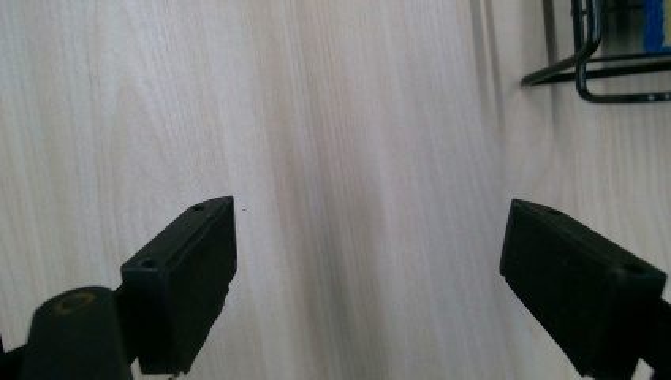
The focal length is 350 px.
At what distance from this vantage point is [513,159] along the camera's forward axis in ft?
0.536

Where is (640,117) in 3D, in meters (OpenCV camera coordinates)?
(0.150, -0.035, 0.168)

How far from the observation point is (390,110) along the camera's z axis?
0.515ft

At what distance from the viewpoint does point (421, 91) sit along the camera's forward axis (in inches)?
6.21

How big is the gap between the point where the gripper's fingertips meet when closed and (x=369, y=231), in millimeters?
49

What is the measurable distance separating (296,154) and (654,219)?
180mm

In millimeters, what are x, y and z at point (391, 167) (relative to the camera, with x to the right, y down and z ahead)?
(26, -10, 158)

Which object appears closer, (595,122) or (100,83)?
(100,83)

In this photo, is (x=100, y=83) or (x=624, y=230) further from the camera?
(x=624, y=230)

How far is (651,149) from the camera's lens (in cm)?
16.9

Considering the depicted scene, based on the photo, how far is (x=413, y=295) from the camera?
0.533 feet

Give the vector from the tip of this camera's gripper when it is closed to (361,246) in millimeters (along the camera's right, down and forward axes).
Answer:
(3, 20, 47)

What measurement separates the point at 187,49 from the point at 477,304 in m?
0.177

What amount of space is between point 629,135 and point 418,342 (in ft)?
0.475

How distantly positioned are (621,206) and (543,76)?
0.260ft

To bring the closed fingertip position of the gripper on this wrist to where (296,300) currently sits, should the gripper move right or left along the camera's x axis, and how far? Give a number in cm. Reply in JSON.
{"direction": "left", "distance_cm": 2.6}

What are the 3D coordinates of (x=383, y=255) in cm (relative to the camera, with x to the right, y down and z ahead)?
(2.3, 3.1, 16.0)

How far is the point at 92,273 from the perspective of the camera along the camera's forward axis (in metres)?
0.149

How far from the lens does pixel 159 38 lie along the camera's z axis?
146 millimetres

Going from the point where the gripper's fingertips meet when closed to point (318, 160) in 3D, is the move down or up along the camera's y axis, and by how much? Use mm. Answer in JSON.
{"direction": "up", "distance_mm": 20}

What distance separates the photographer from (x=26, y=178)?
14.4 centimetres

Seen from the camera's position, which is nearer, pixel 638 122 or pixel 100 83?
pixel 100 83

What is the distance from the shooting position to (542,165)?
0.165 m

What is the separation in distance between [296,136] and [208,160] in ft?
0.132
